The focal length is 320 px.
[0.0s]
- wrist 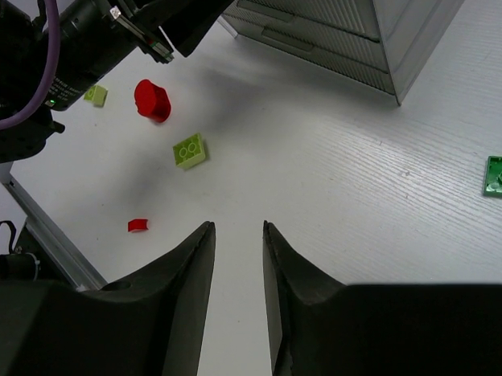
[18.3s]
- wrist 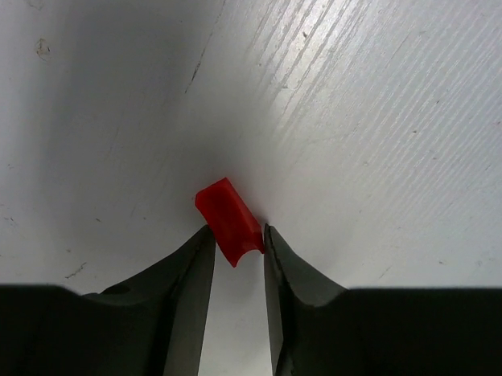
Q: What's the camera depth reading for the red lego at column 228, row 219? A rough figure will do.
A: 13 cm
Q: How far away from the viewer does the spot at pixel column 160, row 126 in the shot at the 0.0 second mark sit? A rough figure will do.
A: 49 cm
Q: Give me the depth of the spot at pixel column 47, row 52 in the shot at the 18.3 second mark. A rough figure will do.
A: 11 cm
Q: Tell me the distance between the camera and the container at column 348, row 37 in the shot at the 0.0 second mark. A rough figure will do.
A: 25 cm
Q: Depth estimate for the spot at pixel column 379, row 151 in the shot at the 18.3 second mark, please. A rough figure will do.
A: 14 cm
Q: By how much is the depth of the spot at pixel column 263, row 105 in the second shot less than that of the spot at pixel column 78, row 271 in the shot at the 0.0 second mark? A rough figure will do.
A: 42 cm
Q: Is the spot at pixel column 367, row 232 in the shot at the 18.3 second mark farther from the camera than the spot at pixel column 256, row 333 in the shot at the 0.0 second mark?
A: no
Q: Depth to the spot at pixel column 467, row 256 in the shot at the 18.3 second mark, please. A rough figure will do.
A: 17 cm
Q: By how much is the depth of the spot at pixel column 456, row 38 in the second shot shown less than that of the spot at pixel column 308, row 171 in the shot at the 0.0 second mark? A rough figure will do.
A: 24 cm
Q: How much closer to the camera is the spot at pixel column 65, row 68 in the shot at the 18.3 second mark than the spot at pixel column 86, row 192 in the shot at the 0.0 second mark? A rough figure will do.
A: 46 cm
